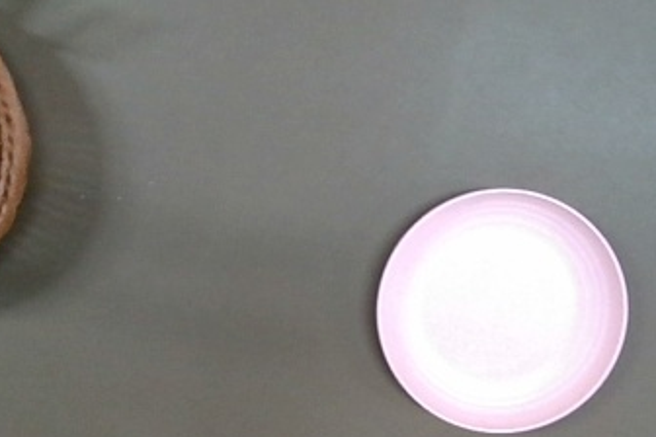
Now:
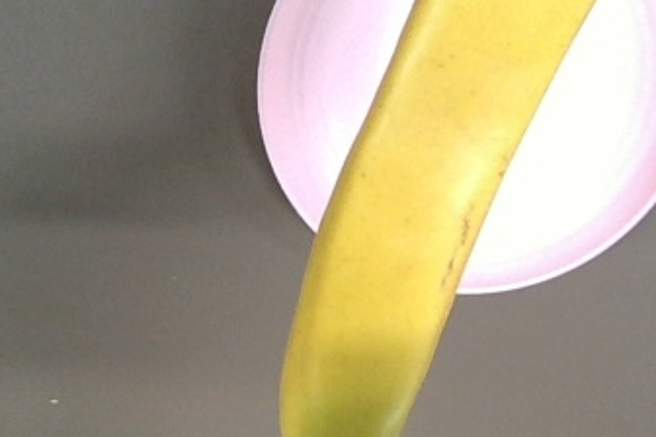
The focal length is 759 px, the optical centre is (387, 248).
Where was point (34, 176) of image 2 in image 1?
[233, 312]
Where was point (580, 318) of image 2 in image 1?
out of view
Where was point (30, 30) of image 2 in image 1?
[263, 230]
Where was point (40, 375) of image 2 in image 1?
out of view
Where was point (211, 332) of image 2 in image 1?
[307, 436]
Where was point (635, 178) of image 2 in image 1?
[587, 373]
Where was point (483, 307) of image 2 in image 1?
out of view
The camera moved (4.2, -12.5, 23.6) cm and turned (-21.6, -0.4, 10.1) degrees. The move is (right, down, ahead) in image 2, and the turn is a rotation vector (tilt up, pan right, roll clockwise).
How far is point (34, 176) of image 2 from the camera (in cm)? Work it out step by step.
Same point in image 1: (233, 312)
Lens distortion: small
Corrected for the turn = (233, 312) rotated by (21.6, 0.4, -10.1) degrees = (222, 48)
Shift in x = 222 - 34 = 188 px
Pixels from centre = 222 - 387 = -165 px
Depth = (focal length × move right - pixels from centre × move ahead) / shift = (759 × 4.2 - (-165) × 23.6) / 188 = (3187.8 - (-3894)) / 188 = 7081.8 / 188 = 37.7 cm
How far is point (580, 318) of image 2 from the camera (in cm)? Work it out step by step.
Same point in image 1: out of view, so can't triangulate
Depth ≈ 41.7 cm
